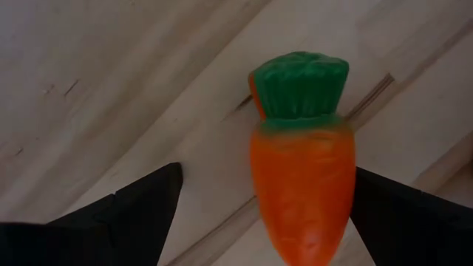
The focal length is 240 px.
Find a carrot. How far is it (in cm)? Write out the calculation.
Position in the image: (303, 143)
Edges: (251, 161), (354, 156)
Size in pixels = √((354 - 251)² + (161 - 156)²) = 103 px
Actual size ≈ 3.4 cm
Depth = focal length · actual size / size in pixels = 240 · 3.4 / 103 = 7.9 cm
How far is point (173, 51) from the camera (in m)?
0.088
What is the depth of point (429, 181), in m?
0.116
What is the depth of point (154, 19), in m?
0.084
